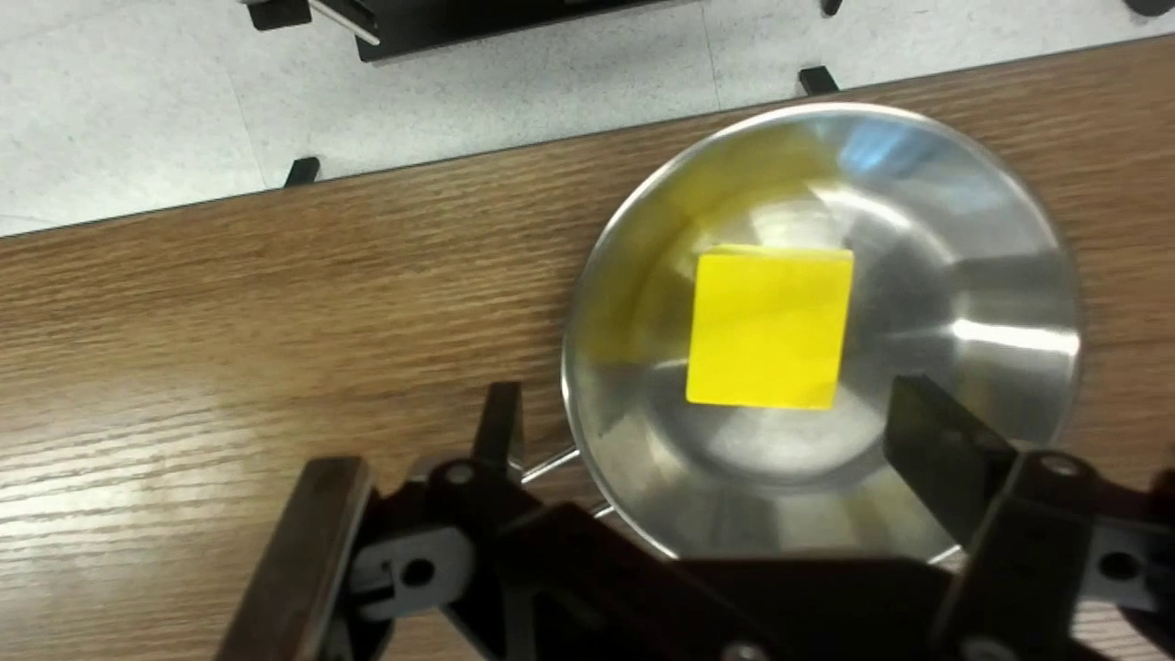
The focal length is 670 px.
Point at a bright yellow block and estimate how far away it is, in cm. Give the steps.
Pixel: (768, 290)
Endpoints: (763, 405), (774, 249)
Size in pixels = sqrt((774 - 763)^2 + (405 - 249)^2) = 156 px
True size: about 4.2 cm
Depth = focal length * true size / size in pixels = 670 * 4.2 / 156 = 18.0 cm
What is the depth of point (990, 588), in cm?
7.9
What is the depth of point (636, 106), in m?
0.868
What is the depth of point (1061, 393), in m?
0.183
